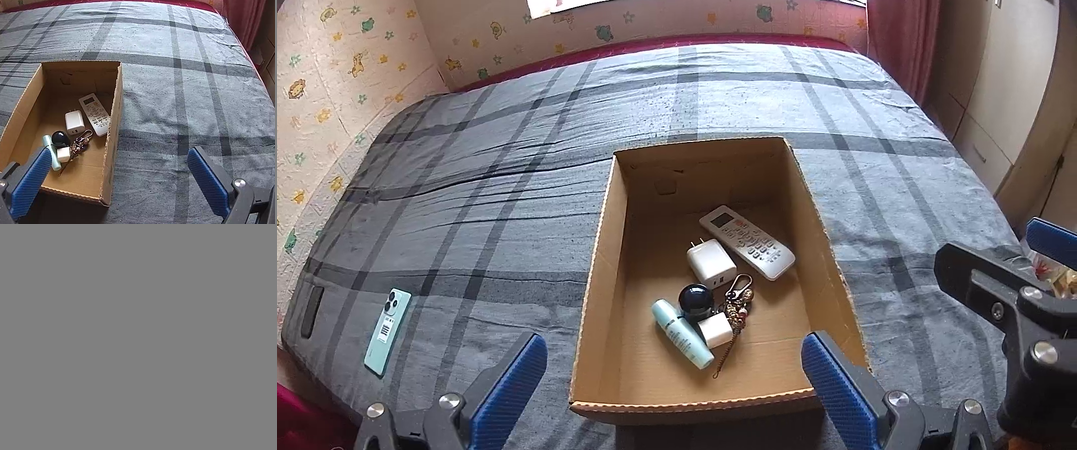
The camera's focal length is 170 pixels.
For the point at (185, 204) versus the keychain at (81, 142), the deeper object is the keychain at (81, 142).
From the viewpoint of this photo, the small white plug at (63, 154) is 31.9 centimetres away.
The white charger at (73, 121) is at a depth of 36.6 centimetres.
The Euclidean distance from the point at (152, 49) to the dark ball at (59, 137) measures 44.9 centimetres.
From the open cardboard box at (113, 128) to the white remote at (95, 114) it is 11.2 centimetres.
